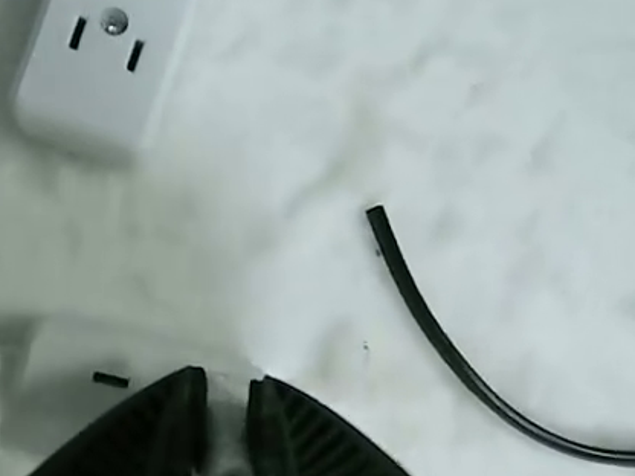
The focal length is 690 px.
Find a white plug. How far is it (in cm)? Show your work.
Position in the image: (116, 16)
Edges: (40, 13), (179, 59)
Size in the image = sqrt((179 - 40)^2 + (59 - 13)^2) = 146 px
Real size ≈ 2.8 cm
Depth = focal length * real size / size in the image = 690 * 2.8 / 146 = 13.2 cm
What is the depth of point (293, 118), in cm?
14.9
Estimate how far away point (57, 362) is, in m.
0.139
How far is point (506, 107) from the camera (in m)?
0.156
